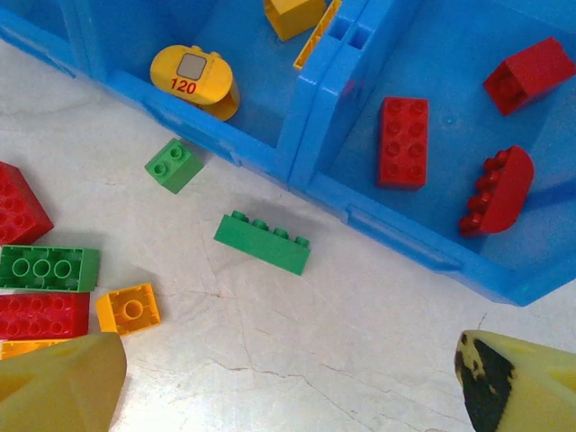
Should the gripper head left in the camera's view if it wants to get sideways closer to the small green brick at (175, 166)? yes
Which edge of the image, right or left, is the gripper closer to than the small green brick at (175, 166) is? right
